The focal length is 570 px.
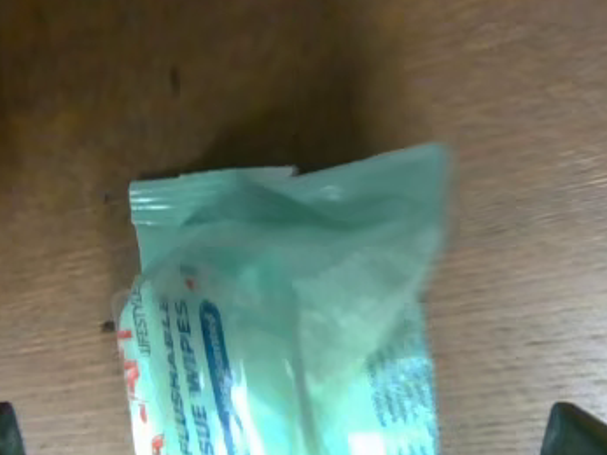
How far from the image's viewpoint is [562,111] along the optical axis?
0.118m

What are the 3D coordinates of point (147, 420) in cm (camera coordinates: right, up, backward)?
(-3.1, -3.9, -11.4)

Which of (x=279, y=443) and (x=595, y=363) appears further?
(x=595, y=363)

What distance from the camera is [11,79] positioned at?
137mm

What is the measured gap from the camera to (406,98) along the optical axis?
0.123 metres

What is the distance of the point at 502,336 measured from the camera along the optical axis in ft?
0.435

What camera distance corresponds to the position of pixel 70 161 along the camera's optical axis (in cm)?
14.0

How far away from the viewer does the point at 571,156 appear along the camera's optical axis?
4.73 inches

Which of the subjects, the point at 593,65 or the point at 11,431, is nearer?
the point at 11,431

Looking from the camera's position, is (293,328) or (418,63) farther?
(418,63)

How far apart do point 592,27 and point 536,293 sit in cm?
5.7

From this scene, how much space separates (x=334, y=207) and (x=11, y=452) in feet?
0.210

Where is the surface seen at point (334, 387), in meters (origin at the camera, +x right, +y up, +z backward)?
(0.005, -0.028, -0.100)

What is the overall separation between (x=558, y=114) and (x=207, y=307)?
82 mm

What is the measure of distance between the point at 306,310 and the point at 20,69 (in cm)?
9.7

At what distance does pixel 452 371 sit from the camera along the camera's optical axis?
0.137 metres

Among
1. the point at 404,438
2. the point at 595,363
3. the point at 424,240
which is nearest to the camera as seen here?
the point at 424,240

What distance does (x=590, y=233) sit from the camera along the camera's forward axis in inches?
4.86

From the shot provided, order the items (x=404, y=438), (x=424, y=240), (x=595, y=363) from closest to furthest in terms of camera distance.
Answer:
(x=424, y=240)
(x=404, y=438)
(x=595, y=363)

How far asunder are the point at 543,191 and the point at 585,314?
3.0cm

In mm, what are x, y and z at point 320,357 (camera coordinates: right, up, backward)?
(3, -22, -96)

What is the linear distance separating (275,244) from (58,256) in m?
0.081

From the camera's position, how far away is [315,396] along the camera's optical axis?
0.099 m
